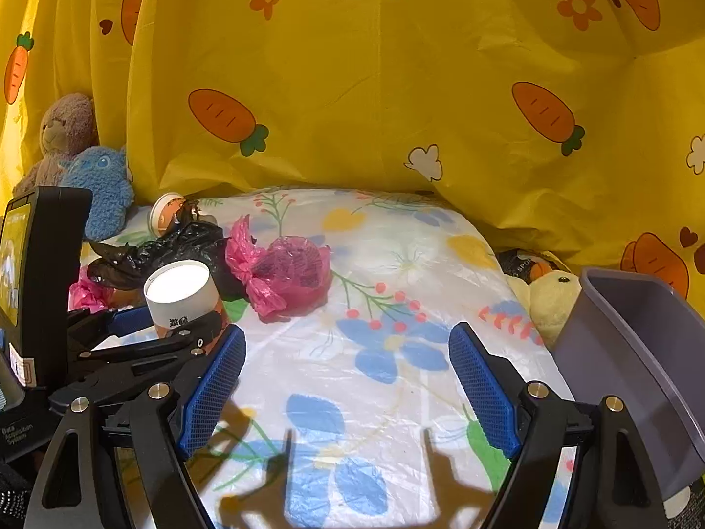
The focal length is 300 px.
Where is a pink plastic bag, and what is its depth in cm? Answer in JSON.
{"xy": [286, 279], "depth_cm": 25.7}
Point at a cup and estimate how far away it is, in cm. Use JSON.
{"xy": [180, 293], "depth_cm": 17.7}
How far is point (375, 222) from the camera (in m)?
0.41
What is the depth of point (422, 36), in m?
0.33
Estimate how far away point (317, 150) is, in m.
0.45
